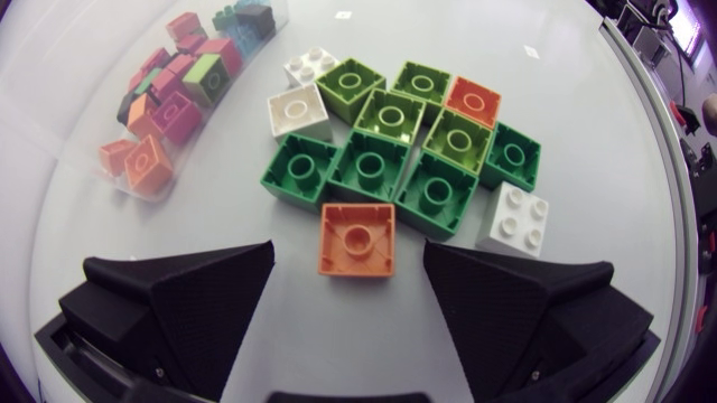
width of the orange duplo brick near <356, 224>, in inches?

Best guess: 1.2 inches.

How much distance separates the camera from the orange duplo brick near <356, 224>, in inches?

4.4 inches or so.

